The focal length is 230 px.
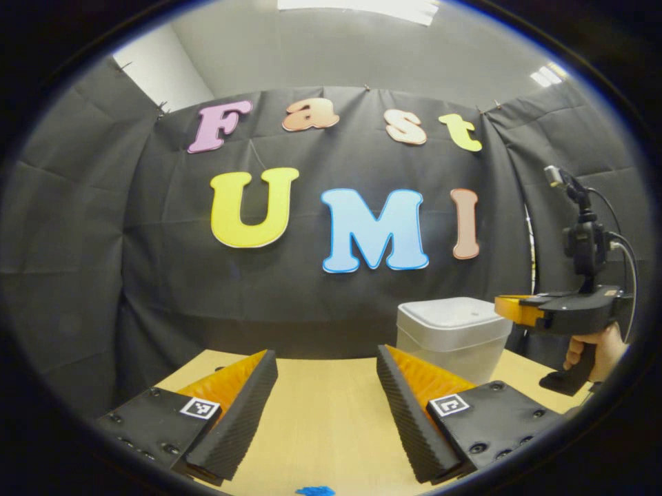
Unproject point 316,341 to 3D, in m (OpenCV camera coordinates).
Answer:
(-0.050, 0.393, 0.751)

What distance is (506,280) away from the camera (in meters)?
0.80

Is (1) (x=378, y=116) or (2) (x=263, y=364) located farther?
(1) (x=378, y=116)

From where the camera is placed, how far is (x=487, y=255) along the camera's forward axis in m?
0.81

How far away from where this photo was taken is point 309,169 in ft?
2.66

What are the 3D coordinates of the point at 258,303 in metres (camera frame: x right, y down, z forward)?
(-0.262, 0.229, 0.749)

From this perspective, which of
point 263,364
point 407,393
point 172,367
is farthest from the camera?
point 172,367

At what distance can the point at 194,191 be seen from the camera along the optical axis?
0.77 m

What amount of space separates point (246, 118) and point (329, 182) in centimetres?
57.8

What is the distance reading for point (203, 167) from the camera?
78.5 centimetres

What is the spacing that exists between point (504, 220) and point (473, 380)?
2.872 feet

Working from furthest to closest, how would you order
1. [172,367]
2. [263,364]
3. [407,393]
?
1. [172,367]
2. [263,364]
3. [407,393]

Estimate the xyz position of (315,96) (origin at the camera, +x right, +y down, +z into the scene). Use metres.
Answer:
(-0.068, -0.874, 0.864)

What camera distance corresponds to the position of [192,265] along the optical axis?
2.434 ft

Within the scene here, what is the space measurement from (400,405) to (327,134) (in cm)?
98.7

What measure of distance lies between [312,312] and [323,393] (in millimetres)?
331

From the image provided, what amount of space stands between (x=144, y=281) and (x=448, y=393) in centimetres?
111.6

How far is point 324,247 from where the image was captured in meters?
0.78

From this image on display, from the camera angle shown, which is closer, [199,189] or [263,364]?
[263,364]

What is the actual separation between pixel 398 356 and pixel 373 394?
52.8cm

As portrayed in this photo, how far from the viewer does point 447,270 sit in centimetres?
79.0

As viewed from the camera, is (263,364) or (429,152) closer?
(263,364)

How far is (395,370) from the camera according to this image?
0.365 ft
